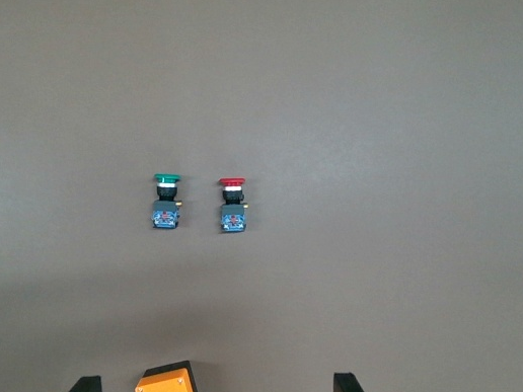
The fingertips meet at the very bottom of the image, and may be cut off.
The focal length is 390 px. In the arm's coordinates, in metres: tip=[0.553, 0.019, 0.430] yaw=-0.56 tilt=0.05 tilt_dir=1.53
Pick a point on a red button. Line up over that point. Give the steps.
Red button: at (233, 206)
Going straight down, the gripper lands at: (242, 258)
Offset right in the image ≈ -0.012 m
Offset up in the image ≈ 0.079 m
Image right, in the arm's axes = (cos(yaw), sin(yaw)) = (cos(-0.56), sin(-0.56)) = (0.847, -0.531)
Image up, in the arm's axes = (-sin(yaw), cos(yaw)) = (0.531, 0.847)
Move = offset right · image right + offset up · image up = -0.012 · (0.847, -0.531) + 0.079 · (0.531, 0.847) = (0.032, 0.073) m
Target = tip + move = (0.553, 0.019) + (0.032, 0.073) = (0.585, 0.092) m
Distance to move = √(0.032² + 0.073²) = 0.080 m
Lined up already (within 0.02 m)? 0.080 ≥ 0.02, so no
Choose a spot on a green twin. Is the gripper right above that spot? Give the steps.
Green twin: at (166, 204)
Going straight down, the gripper lands at: (242, 258)
Offset right in the image ≈ -0.108 m
Offset up in the image ≈ 0.083 m
Image right, in the arm's axes = (cos(yaw), sin(yaw)) = (cos(-0.56), sin(-0.56)) = (0.847, -0.531)
Image up, in the arm's axes = (-sin(yaw), cos(yaw)) = (0.531, 0.847)
Move = offset right · image right + offset up · image up = -0.108 · (0.847, -0.531) + 0.083 · (0.531, 0.847) = (-0.047, 0.128) m
Target = tip + move = (0.553, 0.019) + (-0.047, 0.128) = (0.506, 0.147) m
Distance to move = √((-0.047)² + 0.128²) = 0.136 m
Lined up (within 0.02 m)? 0.136 ≥ 0.02, so no
